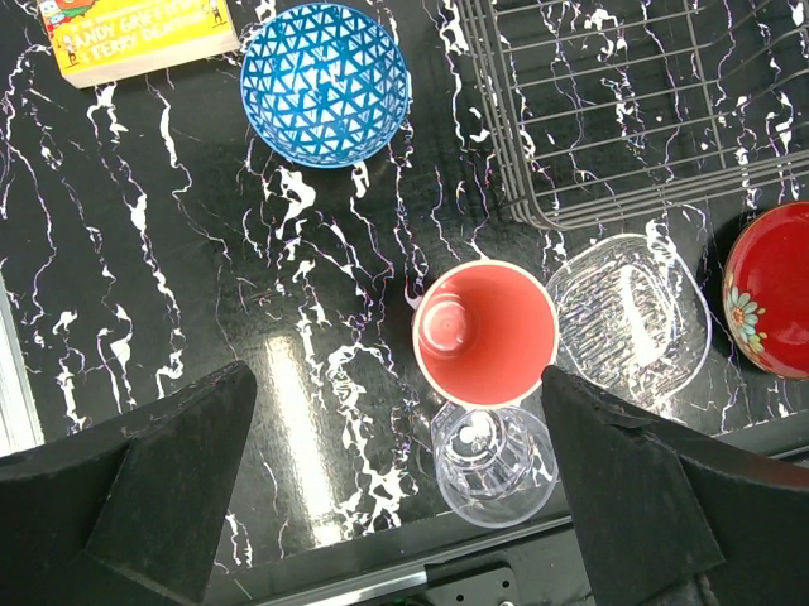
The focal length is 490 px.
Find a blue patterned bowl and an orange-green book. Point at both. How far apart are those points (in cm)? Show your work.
Blue patterned bowl: at (324, 72), depth ~ 39.0 cm
Orange-green book: at (105, 41), depth ~ 36.4 cm
Gap in the image plane ~ 16.0 cm
Depth gap = 39.0 - 36.4 = 2.6 cm
Distance = sqrt(gap in the image plane**2 + depth gap**2) = sqrt(16.0**2 + 2.6**2) = 16.2 cm
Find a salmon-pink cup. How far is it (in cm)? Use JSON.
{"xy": [484, 322], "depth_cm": 39.7}
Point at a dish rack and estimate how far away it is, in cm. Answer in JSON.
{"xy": [630, 107], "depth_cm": 43.1}
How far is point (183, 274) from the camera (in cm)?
39.3
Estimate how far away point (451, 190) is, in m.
0.415
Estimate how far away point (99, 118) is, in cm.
38.6
